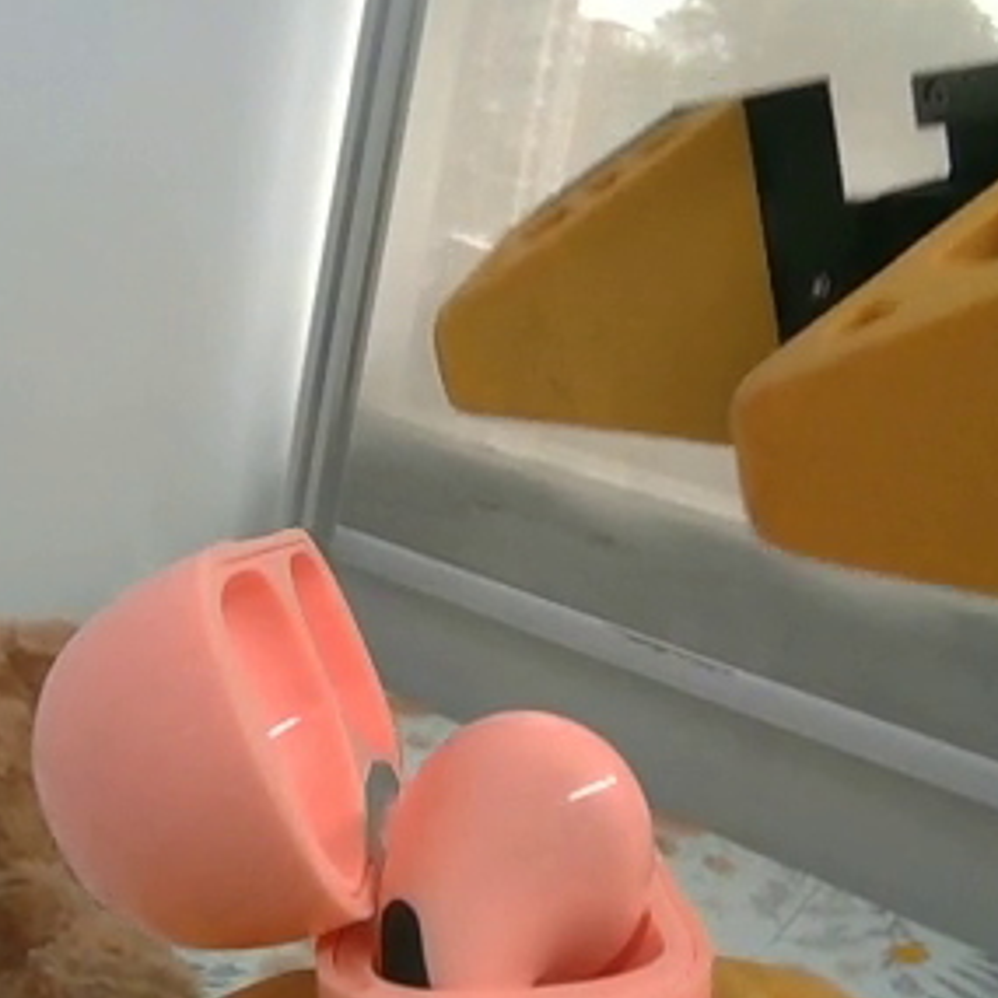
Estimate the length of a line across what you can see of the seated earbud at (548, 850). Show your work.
Real size ~ 1.5 cm
Opposite edges: (386, 850), (656, 850)
Size in pixels = 656 - 386 = 270 px
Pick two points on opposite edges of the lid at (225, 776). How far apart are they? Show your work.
Real size ~ 2.0 cm
Opposite edges: (142, 581), (295, 939)
Size in pixels = sqrt((295 - 142)**2 + (939 - 581)**2) = 389 px
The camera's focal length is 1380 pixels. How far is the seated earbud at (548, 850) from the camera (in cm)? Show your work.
Distance = focal length * real size / size in pixels = 1380 * 1.5 / 270 = 7.7 cm
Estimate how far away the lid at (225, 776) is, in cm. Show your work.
Distance = focal length * real size / size in pixels = 1380 * 2.0 / 389 = 7.1 cm
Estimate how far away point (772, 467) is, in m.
0.12
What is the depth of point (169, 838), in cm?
6.7
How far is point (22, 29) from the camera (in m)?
0.74
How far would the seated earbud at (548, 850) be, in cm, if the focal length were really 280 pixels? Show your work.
Distance = focal length * real size / size in pixels = 280 * 1.5 / 270 = 1.6 cm
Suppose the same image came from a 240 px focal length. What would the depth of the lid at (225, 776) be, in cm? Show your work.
Distance = focal length * real size / size in pixels = 240 * 2.0 / 389 = 1.2 cm
